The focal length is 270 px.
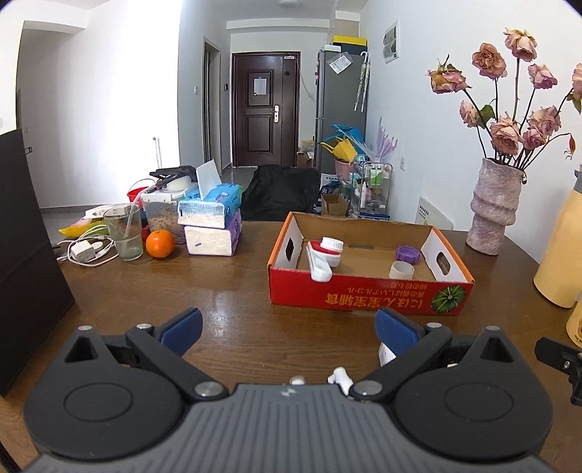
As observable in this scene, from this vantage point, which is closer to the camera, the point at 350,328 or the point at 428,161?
the point at 350,328

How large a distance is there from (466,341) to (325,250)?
37.3cm

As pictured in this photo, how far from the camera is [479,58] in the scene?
0.33 m

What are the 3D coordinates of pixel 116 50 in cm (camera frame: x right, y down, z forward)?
(-188.6, -208.7, 193.6)

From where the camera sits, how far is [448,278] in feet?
1.42

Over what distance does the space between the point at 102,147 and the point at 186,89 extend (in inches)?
46.84

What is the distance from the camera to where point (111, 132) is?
2.39m

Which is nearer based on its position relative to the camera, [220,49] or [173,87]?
[173,87]

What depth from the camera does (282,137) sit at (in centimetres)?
455.4

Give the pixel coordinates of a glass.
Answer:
(124, 233)

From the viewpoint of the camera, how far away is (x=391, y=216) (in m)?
2.05

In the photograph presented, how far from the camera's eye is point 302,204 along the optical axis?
1.75 meters

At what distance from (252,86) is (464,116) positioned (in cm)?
447.1

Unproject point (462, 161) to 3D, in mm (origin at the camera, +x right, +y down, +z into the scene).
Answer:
(826, -388, 1073)

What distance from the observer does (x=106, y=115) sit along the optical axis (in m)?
2.29

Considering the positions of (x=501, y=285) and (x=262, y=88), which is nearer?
(x=501, y=285)

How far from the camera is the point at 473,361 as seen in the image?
0.06 metres

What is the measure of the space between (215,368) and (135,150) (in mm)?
2946
